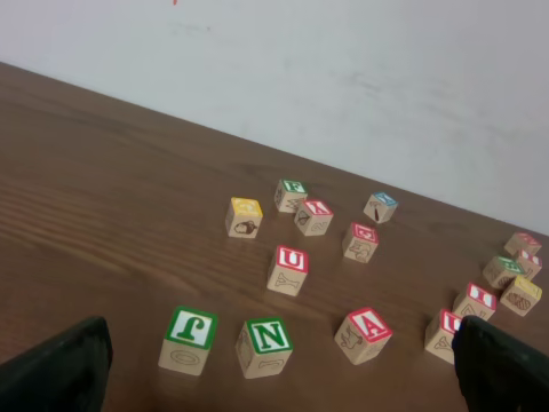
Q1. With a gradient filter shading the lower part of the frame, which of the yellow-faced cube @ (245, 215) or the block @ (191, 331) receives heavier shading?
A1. the block

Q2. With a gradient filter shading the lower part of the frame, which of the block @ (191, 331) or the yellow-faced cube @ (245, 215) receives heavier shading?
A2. the block

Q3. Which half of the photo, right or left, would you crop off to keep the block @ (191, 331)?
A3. right

